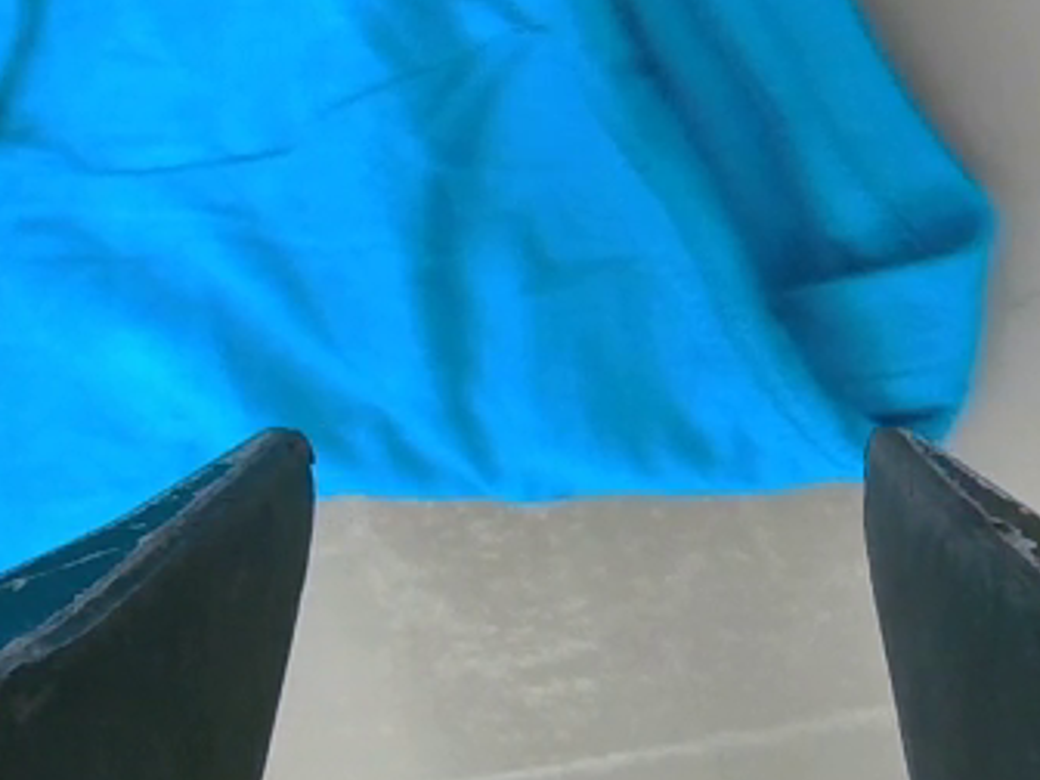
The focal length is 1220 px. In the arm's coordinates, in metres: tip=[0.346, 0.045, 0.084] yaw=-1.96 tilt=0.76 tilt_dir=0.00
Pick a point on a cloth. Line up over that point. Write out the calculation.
Cloth: pixel (255, 69)
Going straight down, the gripper lands at: (693, 361)
Error right in the image ≈ -0.085 m
Error up in the image ≈ 0.045 m
Image right, in the arm's axes = (cos(yaw), sin(yaw)) = (cos(-1.96), sin(-1.96)) = (-0.379, -0.925)
Image up, in the arm's axes = (-sin(yaw), cos(yaw)) = (0.925, -0.379)
Move = error right × image right + error up × image up = -0.085 × (-0.379, -0.925) + 0.045 × (0.925, -0.379) = (0.074, 0.062) m
Goal = tip + move = (0.346, 0.045) + (0.074, 0.062) = (0.420, 0.107) m
Distance to move = √(0.074² + 0.062²) = 0.097 m
Lined up before the move (within 0.02 m)? 0.097 ≥ 0.02, so no
